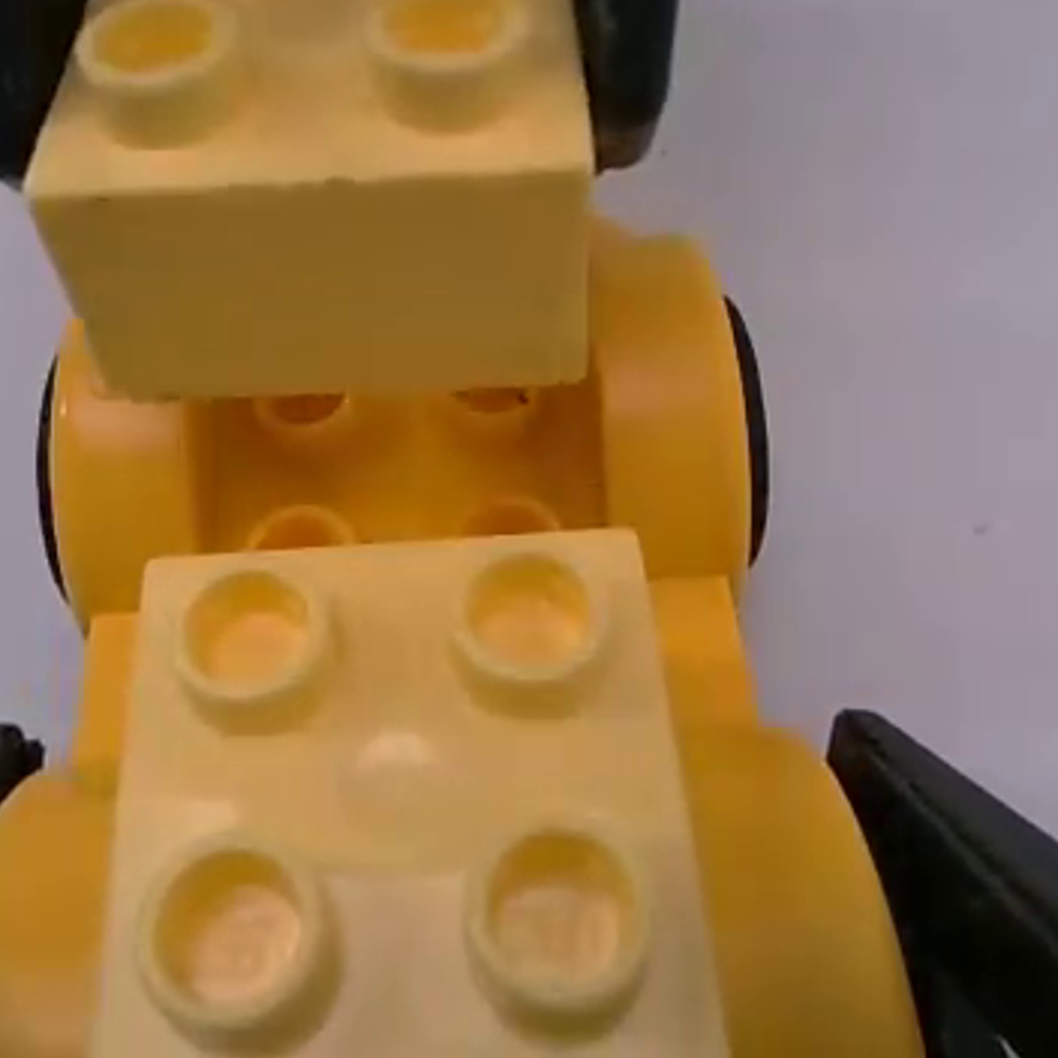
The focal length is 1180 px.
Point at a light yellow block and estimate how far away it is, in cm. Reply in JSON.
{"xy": [404, 840], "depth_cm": 6.4}
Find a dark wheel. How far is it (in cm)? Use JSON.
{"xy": [743, 344], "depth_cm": 10.4}
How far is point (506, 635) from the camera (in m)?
0.07
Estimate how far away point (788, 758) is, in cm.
7.7
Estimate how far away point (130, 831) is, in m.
0.07
